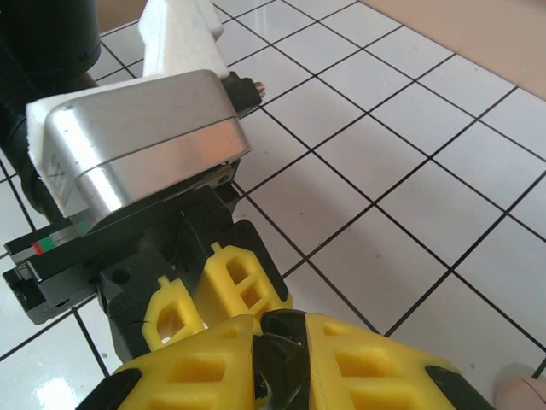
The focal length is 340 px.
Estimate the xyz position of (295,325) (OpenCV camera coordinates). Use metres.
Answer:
(0.008, 0.041, 0.118)

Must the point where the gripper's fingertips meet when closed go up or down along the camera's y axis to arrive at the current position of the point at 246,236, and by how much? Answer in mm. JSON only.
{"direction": "up", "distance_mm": 23}

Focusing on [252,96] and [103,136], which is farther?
[252,96]

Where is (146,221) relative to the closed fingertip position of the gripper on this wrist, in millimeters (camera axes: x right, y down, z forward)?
(-49, -30, 32)

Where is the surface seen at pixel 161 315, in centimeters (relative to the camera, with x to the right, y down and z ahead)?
(-3.8, 3.7, 11.5)

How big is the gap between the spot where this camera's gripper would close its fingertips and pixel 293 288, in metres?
0.231

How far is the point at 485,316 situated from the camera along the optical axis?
302mm

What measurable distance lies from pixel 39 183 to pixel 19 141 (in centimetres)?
2.3

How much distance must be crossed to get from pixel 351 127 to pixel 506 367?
0.967ft

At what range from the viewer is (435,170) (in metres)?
0.390

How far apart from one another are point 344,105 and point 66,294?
1.335 feet

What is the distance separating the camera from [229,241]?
13.6 centimetres

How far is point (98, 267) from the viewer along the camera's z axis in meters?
0.120

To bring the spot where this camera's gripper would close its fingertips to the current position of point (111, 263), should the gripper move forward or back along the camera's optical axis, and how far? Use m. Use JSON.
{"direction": "forward", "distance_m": 0.027}

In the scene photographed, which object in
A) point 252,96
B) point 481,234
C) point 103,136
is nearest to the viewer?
point 103,136

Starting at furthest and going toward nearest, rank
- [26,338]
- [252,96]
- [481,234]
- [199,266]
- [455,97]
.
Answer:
[455,97] > [481,234] > [26,338] > [199,266] > [252,96]

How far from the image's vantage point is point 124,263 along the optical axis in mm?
117

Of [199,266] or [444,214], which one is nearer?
[199,266]

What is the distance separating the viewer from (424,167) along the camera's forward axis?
39.2 centimetres

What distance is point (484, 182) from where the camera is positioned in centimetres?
38.0

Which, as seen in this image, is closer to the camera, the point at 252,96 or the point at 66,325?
the point at 252,96

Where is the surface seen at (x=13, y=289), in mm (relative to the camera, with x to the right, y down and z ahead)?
(-92, 29, 119)

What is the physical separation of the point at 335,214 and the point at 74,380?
0.283 m

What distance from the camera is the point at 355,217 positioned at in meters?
0.360

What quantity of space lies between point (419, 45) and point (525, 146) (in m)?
0.223

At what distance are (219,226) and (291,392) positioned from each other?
0.222 feet

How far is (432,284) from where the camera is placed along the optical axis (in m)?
0.319
